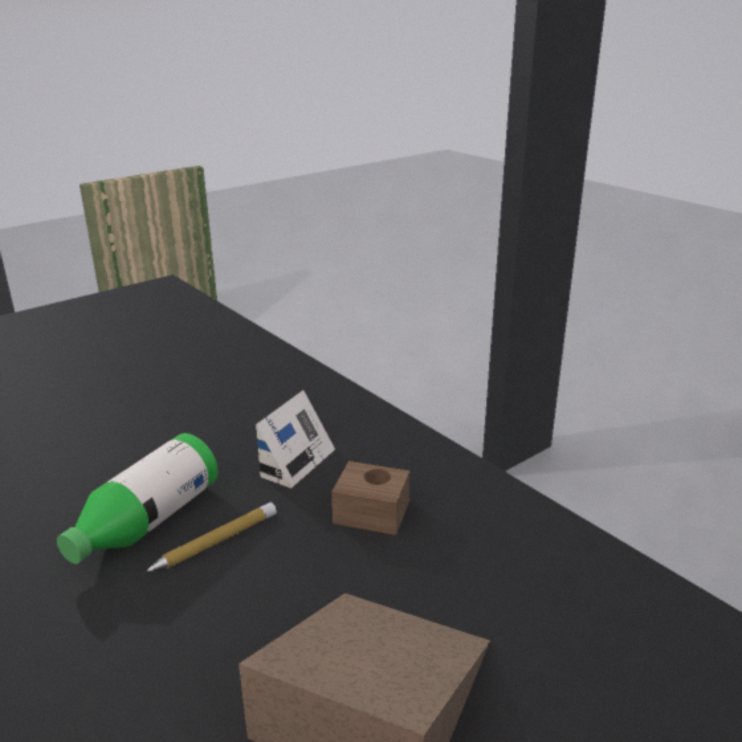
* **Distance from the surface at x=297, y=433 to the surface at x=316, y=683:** 14.5 inches
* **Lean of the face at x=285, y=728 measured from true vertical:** 0 deg
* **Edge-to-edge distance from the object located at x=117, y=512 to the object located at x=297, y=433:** 1.9 inches
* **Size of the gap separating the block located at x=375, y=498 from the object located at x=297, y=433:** 2.3 inches
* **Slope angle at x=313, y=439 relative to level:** 59 deg
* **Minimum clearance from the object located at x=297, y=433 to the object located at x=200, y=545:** 1.7 inches
